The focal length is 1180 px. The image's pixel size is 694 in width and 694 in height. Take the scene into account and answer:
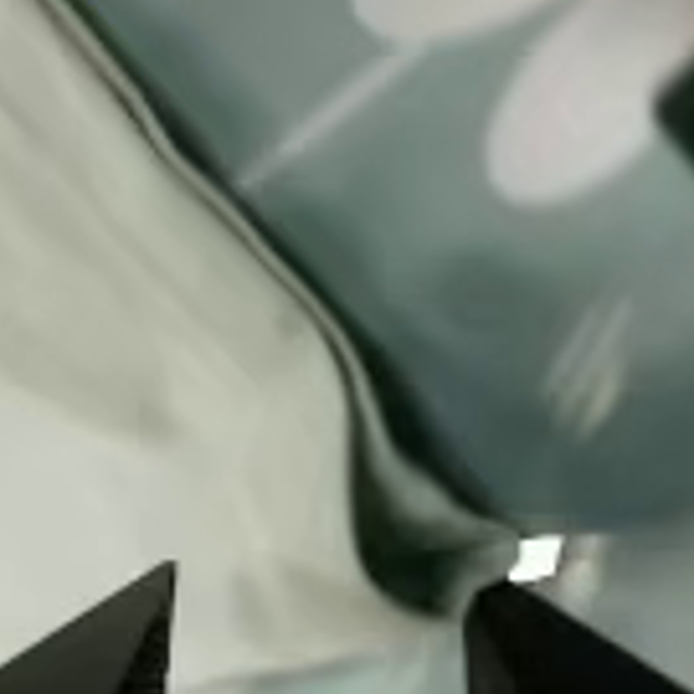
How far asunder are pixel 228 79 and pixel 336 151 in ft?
0.056

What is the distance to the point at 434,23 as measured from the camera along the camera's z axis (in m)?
0.135

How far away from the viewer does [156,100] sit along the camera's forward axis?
0.538ft

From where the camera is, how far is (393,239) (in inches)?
6.27

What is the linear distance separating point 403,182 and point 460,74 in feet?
0.062

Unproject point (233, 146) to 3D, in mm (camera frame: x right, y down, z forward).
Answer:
(-16, -28, 162)

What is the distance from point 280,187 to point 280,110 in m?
0.013

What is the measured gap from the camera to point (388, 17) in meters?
0.138

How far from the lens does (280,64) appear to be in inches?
5.88

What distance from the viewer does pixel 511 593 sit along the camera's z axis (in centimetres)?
17.9

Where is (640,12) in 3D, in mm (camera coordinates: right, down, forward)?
(30, -34, 122)

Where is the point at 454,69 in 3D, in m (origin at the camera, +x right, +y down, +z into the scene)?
(0.012, -0.032, 0.138)

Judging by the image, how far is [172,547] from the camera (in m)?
0.241

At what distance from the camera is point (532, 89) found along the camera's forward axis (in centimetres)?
13.4

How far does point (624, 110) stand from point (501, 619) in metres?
0.078

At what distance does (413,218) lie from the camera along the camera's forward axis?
0.509 ft
